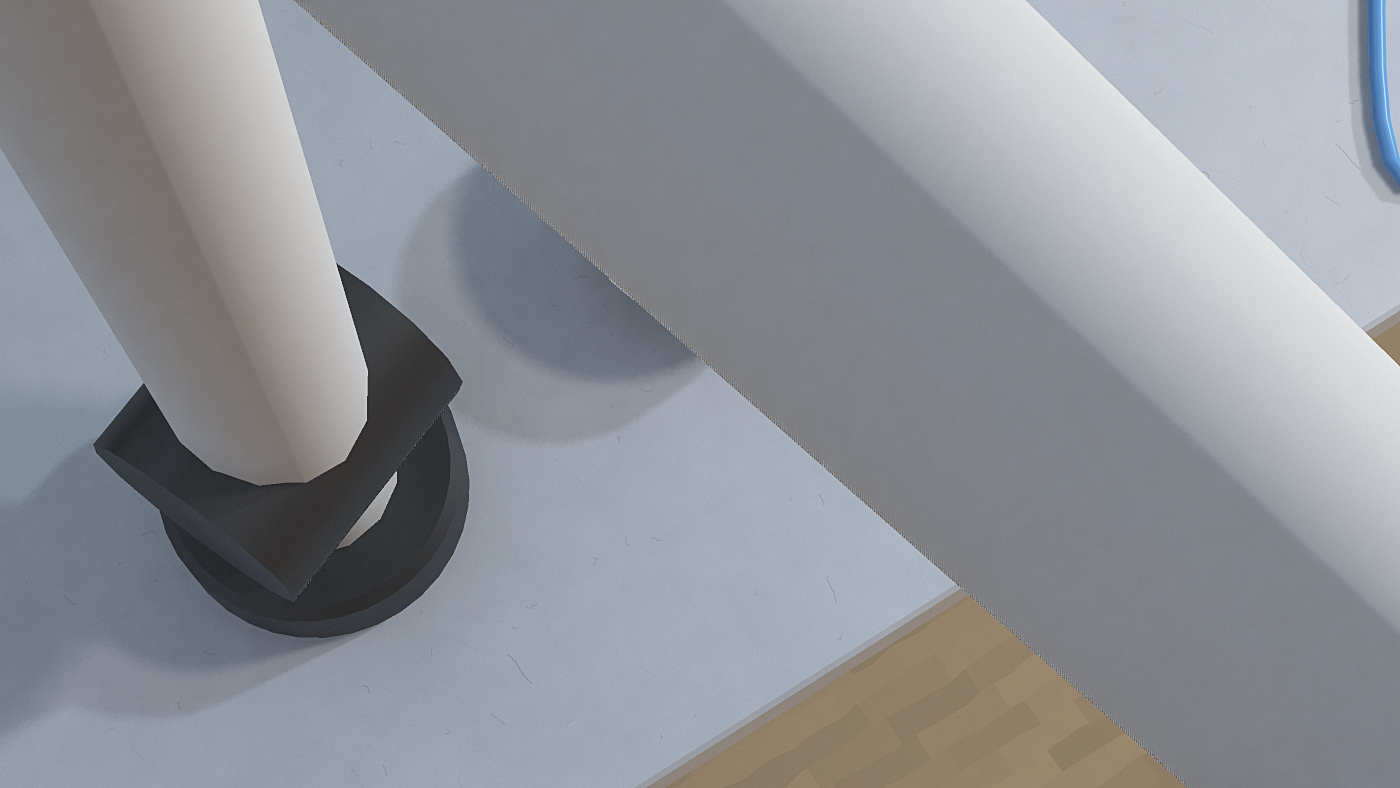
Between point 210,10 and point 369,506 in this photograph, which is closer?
point 210,10

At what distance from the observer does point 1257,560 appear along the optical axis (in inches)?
12.70

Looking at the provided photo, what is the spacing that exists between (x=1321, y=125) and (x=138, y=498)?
469 millimetres

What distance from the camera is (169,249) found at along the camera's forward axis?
57.6 centimetres

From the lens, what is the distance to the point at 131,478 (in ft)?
2.713

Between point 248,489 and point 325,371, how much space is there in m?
0.083

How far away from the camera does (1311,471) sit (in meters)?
0.323

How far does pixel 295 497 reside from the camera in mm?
796

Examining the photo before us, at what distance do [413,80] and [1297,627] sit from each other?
0.435 ft

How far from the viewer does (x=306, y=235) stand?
63.3 cm

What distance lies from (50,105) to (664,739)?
0.460 meters

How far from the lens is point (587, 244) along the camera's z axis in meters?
0.320

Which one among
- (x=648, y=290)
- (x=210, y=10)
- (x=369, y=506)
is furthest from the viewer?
(x=369, y=506)

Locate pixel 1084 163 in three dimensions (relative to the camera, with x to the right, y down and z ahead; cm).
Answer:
(4.8, -2.9, 31.4)

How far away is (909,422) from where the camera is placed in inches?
12.51

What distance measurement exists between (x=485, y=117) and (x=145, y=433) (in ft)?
1.675

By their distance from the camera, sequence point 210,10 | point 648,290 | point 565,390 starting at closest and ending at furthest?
point 648,290 < point 210,10 < point 565,390

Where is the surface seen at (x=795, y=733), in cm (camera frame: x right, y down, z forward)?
(5.9, 20.8, 155.0)

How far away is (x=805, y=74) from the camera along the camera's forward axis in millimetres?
299

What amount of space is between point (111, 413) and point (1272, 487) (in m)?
0.680

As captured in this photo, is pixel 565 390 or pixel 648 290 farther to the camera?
pixel 565 390

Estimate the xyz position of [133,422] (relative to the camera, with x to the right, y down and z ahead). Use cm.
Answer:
(-17.9, 0.9, 80.0)
